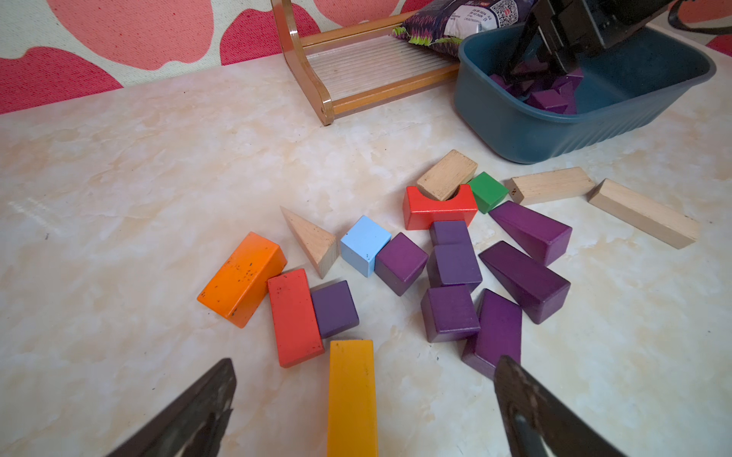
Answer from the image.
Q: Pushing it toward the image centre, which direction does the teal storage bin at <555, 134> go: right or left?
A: left
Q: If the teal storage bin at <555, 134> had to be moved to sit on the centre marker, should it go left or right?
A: left
